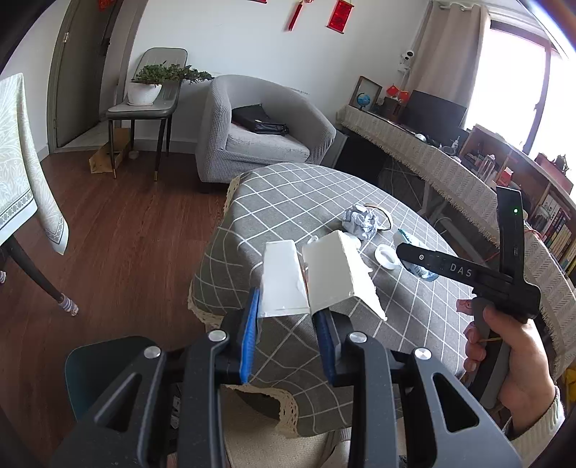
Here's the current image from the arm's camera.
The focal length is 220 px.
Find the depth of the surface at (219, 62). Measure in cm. about 111.3 centimeters
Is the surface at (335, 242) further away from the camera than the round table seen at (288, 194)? nope
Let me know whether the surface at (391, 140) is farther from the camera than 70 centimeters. yep
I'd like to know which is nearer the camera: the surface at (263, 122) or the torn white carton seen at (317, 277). the torn white carton seen at (317, 277)
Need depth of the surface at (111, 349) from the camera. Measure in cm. about 27.2 centimeters
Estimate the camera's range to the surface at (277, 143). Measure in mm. about 1091 millimeters
